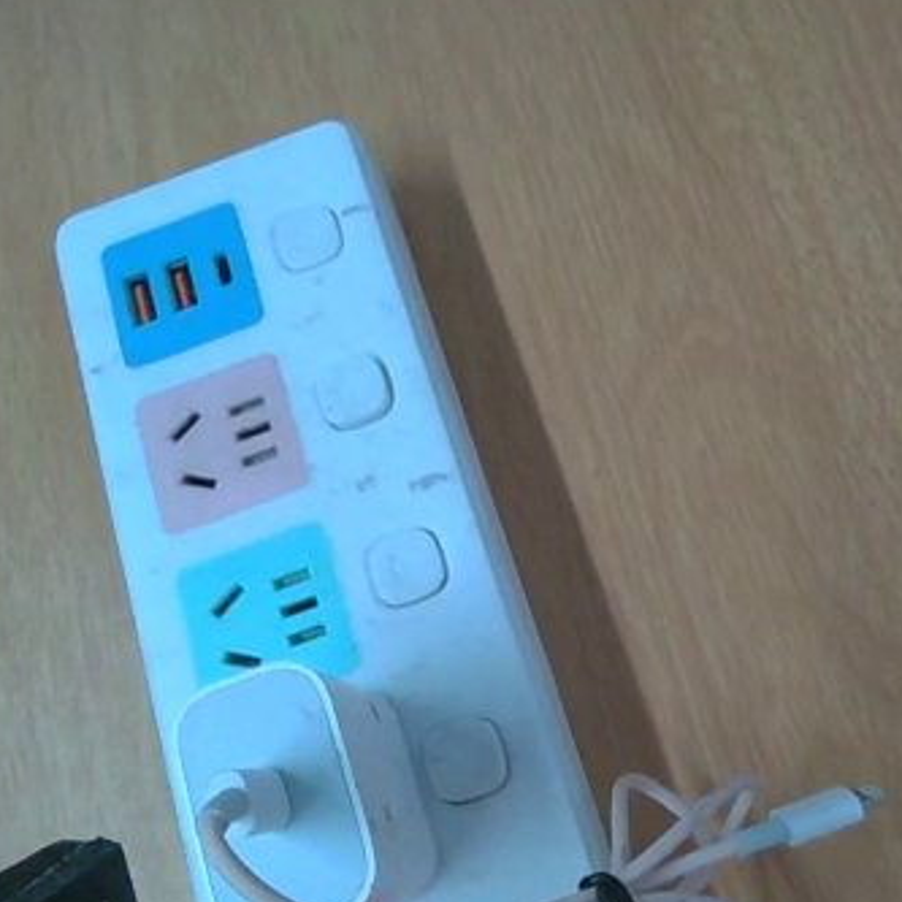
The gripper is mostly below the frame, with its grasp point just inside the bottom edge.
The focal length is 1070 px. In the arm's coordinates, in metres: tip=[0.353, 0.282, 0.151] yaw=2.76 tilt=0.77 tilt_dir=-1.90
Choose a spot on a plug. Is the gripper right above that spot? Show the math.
Plug: at (285, 746)
Spot straight below the gripper: (646, 889)
Offset right in the picture ≈ -0.057 m
Offset up in the picture ≈ 0.021 m
Picture right, in the arm's axes = (cos(yaw), sin(yaw)) = (cos(2.76), sin(2.76)) = (-0.928, 0.372)
Picture up, in the arm's axes = (-sin(yaw), cos(yaw)) = (-0.372, -0.928)
Move = offset right · picture right + offset up · picture up = -0.057 · (-0.928, 0.372) + 0.021 · (-0.372, -0.928) = (0.045, -0.041) m
Target = tip + move = (0.353, 0.282) + (0.045, -0.041) = (0.398, 0.241) m
Length of the move = √(0.045² + (-0.041)²) = 0.061 m
Lined up (within 0.02 m)? 0.061 ≥ 0.02, so no
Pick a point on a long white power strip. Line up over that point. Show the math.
Long white power strip: at (299, 494)
Spot straight below the gripper: (646, 889)
Offset right in the picture ≈ -0.075 m
Offset up in the picture ≈ 0.079 m
Picture right, in the arm's axes = (cos(yaw), sin(yaw)) = (cos(2.76), sin(2.76)) = (-0.928, 0.372)
Picture up, in the arm's axes = (-sin(yaw), cos(yaw)) = (-0.372, -0.928)
Move = offset right · picture right + offset up · picture up = -0.075 · (-0.928, 0.372) + 0.079 · (-0.372, -0.928) = (0.040, -0.101) m
Target = tip + move = (0.353, 0.282) + (0.040, -0.101) = (0.393, 0.181) m
Length of the move = √(0.040² + (-0.101)²) = 0.109 m
Lined up before moving (within 0.02 m)? 0.109 ≥ 0.02, so no
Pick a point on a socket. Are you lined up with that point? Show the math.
Socket: at (220, 434)
Spot straight below the gripper: (646, 889)
Offset right in the picture ≈ -0.094 m
Offset up in the picture ≈ 0.094 m
Picture right, in the arm's axes = (cos(yaw), sin(yaw)) = (cos(2.76), sin(2.76)) = (-0.928, 0.372)
Picture up, in the arm's axes = (-sin(yaw), cos(yaw)) = (-0.372, -0.928)
Move = offset right · picture right + offset up · picture up = -0.094 · (-0.928, 0.372) + 0.094 · (-0.372, -0.928) = (0.052, -0.122) m
Target = tip + move = (0.353, 0.282) + (0.052, -0.122) = (0.405, 0.160) m
Length of the move = √(0.052² + (-0.122)²) = 0.133 m
Lined up (within 0.02 m)? 0.133 ≥ 0.02, so no
